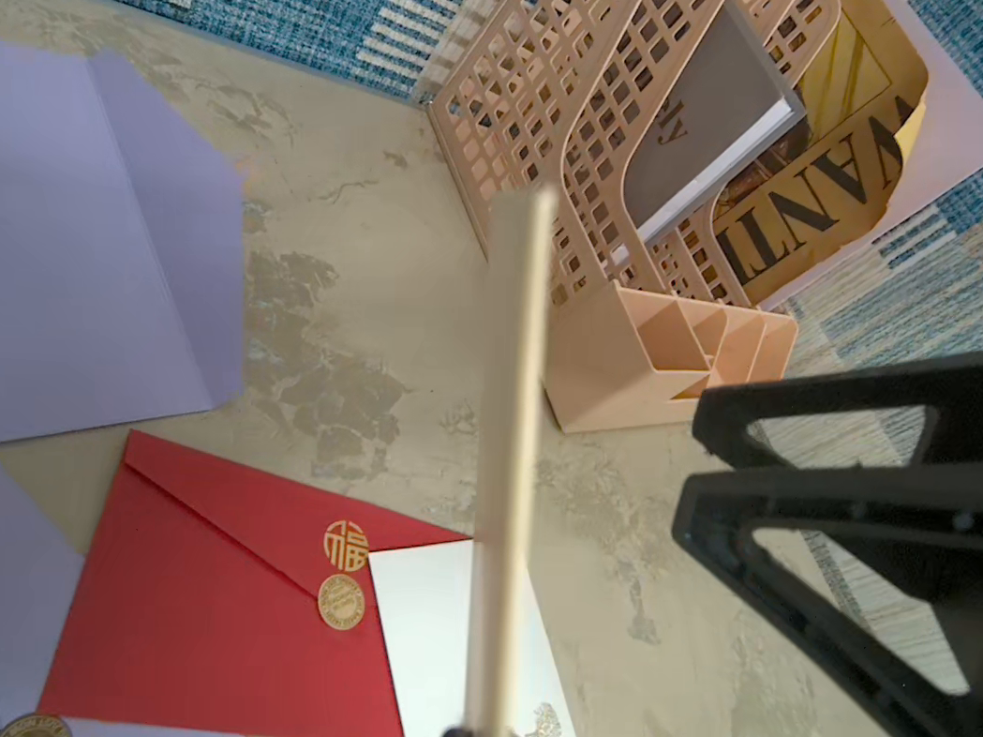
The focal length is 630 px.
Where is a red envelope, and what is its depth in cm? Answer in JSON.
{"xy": [199, 642], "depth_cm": 25.8}
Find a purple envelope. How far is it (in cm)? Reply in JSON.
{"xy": [49, 197], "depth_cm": 30.9}
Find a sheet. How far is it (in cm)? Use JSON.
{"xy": [424, 576], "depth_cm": 34.1}
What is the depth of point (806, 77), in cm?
57.2
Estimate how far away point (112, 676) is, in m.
0.23
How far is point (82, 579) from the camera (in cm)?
24.4
